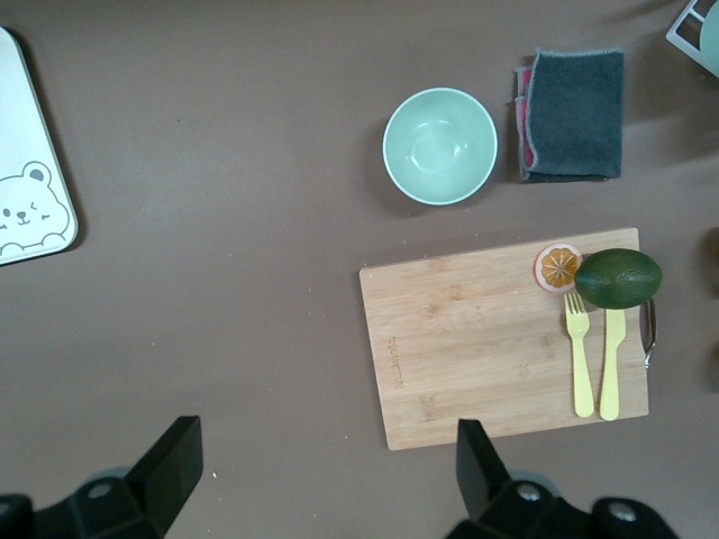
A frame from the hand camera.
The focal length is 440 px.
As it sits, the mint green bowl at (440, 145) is 49 millimeters tall.
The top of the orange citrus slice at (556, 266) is 20 millimeters above the table.
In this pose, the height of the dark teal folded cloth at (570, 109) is 40 millimeters.
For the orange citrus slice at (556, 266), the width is 49 millimeters.
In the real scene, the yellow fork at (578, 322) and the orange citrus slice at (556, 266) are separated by 72 millimeters, point to point.
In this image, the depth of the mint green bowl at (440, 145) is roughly 494 millimeters.
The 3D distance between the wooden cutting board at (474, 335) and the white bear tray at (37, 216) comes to 555 millimeters.
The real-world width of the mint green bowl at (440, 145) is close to 119 millimeters.
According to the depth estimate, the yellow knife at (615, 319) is 512 millimeters from the camera.
